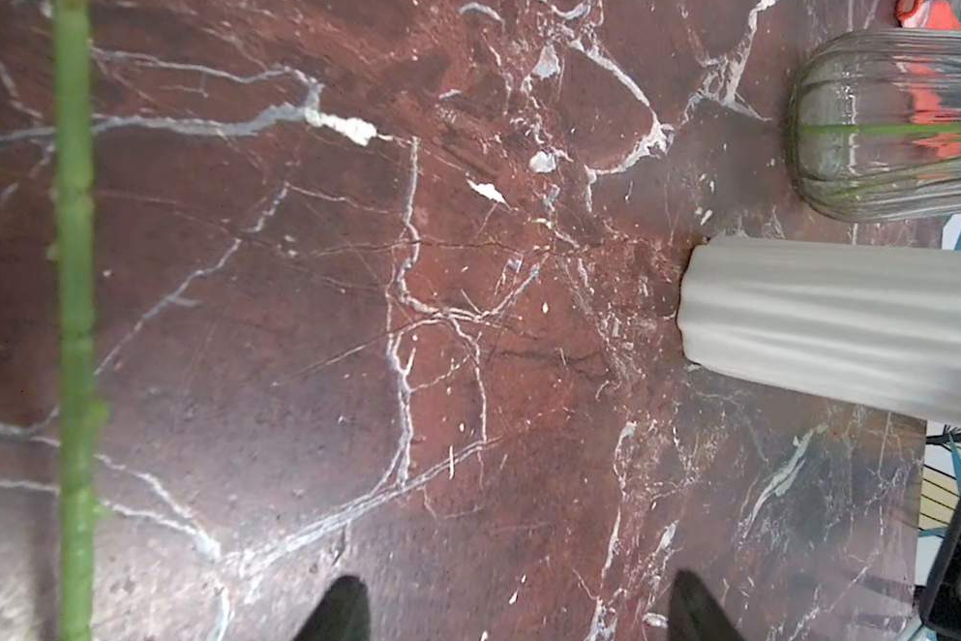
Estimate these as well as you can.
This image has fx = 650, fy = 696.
**To back off from the ribbed white vase, should the gripper head right or left in the camera's view?**
Left.

**Which way should the camera pan to push the ribbed white vase further from the centre of the view, right or left?**
Left.

